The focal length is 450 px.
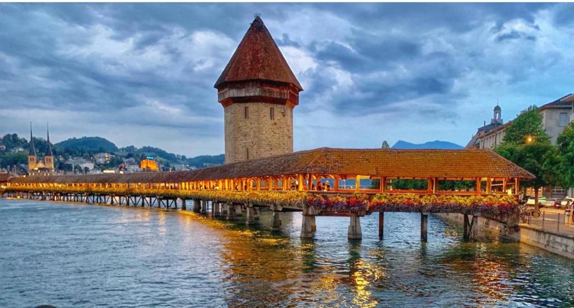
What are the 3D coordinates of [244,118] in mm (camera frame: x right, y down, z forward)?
(-5437, -4477, 56719)

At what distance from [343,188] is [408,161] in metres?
5.75

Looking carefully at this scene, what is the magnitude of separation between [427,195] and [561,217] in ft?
41.7

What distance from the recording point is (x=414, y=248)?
25.5 metres

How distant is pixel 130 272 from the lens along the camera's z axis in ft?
65.1

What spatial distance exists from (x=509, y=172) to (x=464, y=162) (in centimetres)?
241

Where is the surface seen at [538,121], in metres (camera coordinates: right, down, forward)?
(28.50, -3.68, 50.59)

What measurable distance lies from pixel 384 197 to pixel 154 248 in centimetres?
1383

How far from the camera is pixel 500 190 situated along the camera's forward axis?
1438 inches

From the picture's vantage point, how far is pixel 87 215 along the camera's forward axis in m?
52.0

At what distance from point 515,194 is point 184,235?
21615mm

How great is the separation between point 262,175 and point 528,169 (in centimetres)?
2041

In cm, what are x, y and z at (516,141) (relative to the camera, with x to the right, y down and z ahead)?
(2532, -136, 4934)

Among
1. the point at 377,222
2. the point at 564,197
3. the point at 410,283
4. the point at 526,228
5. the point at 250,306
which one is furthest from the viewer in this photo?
the point at 564,197

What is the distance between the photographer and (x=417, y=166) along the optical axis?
85.9 feet

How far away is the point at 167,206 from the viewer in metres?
66.1

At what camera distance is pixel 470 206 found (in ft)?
82.3

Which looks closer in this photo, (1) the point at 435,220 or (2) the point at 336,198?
(2) the point at 336,198

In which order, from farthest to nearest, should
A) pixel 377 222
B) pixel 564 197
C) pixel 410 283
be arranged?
pixel 564 197, pixel 377 222, pixel 410 283

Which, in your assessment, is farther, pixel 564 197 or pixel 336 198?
pixel 564 197

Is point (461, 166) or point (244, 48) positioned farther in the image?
point (244, 48)

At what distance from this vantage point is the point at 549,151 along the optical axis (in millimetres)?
33125

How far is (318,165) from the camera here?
86.2 feet
